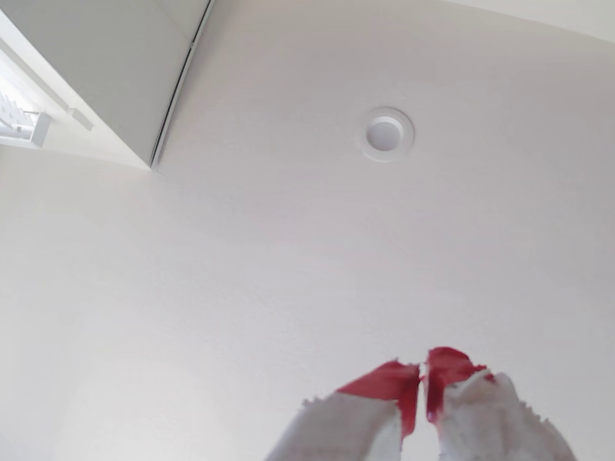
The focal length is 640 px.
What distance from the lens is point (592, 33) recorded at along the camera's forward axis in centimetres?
106.6

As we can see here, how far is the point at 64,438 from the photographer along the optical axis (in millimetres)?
1099

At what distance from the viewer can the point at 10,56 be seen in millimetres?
791

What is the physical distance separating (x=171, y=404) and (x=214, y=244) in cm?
29.8

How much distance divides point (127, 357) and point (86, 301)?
136 millimetres

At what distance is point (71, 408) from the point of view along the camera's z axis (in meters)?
1.11

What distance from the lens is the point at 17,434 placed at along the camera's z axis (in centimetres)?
111.9

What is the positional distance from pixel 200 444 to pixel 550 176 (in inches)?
30.17

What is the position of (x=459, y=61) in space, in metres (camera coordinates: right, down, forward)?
(0.270, -0.307, 1.097)

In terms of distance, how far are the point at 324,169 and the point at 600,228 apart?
48.9 centimetres

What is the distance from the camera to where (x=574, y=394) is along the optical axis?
958 millimetres

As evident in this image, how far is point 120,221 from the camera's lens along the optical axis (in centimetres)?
115.2

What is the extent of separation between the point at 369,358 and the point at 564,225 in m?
0.40

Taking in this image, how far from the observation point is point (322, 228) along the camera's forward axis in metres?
1.08

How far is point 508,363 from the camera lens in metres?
0.99

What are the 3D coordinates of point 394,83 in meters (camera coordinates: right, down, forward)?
(0.151, -0.263, 1.109)

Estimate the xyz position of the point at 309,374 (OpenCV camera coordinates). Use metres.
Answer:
(0.001, 0.239, 1.041)

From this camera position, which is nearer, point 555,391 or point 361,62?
point 555,391

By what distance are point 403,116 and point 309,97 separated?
0.565 feet

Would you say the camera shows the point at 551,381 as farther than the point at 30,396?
No
